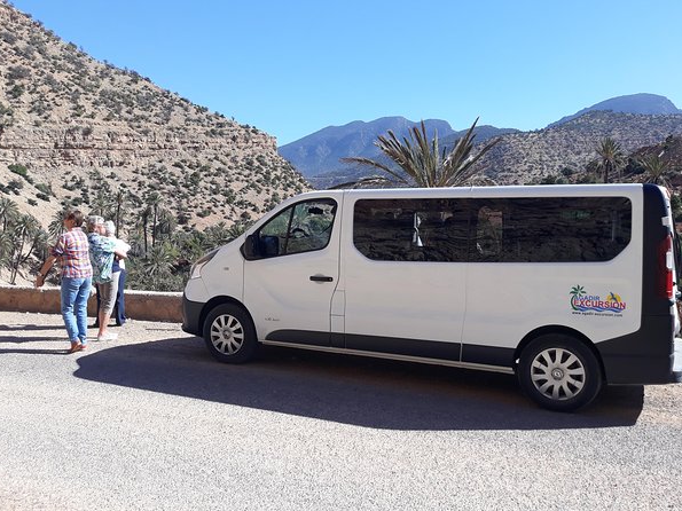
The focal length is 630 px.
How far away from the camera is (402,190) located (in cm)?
627

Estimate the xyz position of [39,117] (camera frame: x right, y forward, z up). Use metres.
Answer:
(-31.89, 67.41, 14.62)

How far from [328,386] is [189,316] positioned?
2.11m

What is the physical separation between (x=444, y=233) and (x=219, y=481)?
3132mm

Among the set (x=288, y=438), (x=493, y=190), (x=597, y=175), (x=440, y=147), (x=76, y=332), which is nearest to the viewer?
(x=288, y=438)

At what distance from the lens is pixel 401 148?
1546 centimetres

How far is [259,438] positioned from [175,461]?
707 mm

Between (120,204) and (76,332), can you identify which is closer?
(76,332)

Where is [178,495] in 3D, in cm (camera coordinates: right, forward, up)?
(-101, 395, -150)

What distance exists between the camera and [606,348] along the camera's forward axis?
214 inches

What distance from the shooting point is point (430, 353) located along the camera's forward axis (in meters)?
6.09

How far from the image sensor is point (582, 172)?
64.4m

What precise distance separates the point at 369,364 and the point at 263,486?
3.37m

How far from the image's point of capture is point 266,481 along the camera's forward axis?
4156 mm

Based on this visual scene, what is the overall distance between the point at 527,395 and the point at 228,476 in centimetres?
290

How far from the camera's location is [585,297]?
17.9 feet

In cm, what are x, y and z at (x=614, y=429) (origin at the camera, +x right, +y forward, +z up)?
(226, 515, -143)

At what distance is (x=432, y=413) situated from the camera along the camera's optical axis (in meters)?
5.58

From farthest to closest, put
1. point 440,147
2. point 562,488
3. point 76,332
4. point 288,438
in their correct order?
1. point 440,147
2. point 76,332
3. point 288,438
4. point 562,488

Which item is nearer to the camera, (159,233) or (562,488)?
(562,488)

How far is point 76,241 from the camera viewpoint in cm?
779

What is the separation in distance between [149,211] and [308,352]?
61.0 m

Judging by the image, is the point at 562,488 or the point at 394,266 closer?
the point at 562,488
